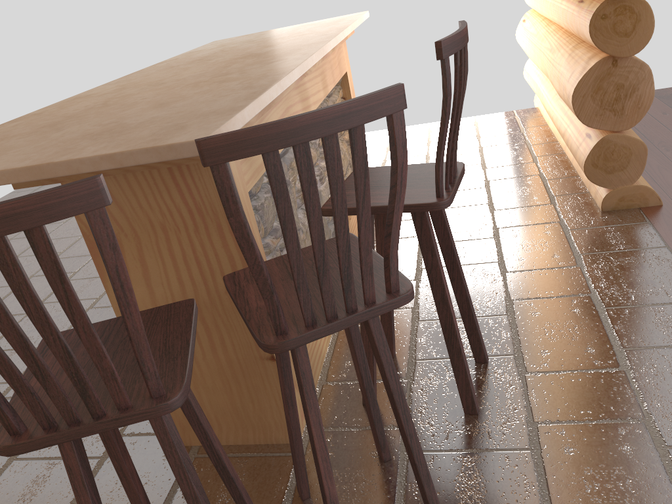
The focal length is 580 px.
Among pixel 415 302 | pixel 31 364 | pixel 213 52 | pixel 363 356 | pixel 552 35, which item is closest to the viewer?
pixel 31 364

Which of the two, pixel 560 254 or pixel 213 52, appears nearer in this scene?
pixel 560 254

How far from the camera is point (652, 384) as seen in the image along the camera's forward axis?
2.10 metres

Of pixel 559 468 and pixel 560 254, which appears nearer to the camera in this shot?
pixel 559 468

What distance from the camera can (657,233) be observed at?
10.0 ft

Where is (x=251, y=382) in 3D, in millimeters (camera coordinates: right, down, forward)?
(-301, 465, 2075)

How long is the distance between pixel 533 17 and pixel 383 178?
3884 mm

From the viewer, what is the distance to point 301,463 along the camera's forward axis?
1.84 metres

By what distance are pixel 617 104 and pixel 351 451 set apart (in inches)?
92.2

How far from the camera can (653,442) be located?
187cm

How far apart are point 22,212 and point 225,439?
5.12 ft

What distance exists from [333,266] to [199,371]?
0.85 metres

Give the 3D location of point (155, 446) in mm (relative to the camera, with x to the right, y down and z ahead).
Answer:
(-719, 773, 2313)

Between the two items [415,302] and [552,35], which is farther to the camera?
[552,35]

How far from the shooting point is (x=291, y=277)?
151 centimetres

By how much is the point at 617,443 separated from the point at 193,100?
69.4 inches

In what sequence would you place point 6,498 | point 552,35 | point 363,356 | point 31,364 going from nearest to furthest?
1. point 31,364
2. point 363,356
3. point 6,498
4. point 552,35

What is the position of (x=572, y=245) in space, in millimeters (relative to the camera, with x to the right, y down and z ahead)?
(1269, -37, 3121)

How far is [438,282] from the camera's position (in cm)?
197

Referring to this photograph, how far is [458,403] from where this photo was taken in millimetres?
2204

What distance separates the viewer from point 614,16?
2.90 m

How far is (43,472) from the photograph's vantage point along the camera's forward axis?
231cm

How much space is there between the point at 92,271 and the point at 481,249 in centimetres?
267
